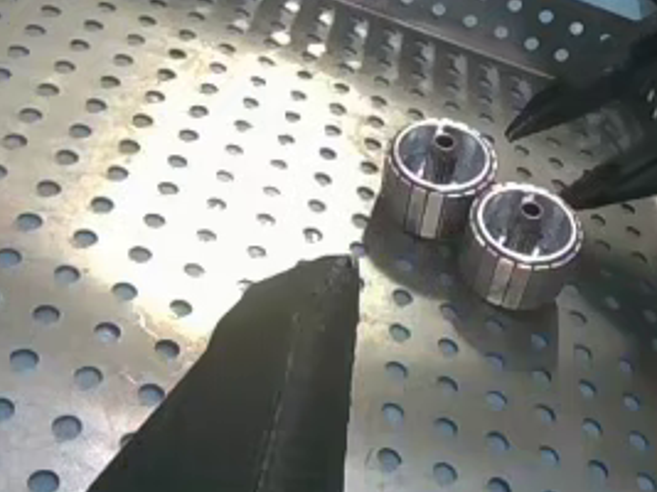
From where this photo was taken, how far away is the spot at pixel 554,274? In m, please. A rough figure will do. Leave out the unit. 0.29
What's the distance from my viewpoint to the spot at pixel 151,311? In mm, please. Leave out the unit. 256
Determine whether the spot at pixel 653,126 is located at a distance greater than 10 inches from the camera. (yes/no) Yes.
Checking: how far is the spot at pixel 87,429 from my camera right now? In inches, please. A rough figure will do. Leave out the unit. 9
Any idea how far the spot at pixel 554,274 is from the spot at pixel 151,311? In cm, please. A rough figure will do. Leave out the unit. 12
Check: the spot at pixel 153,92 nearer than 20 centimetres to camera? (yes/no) No.
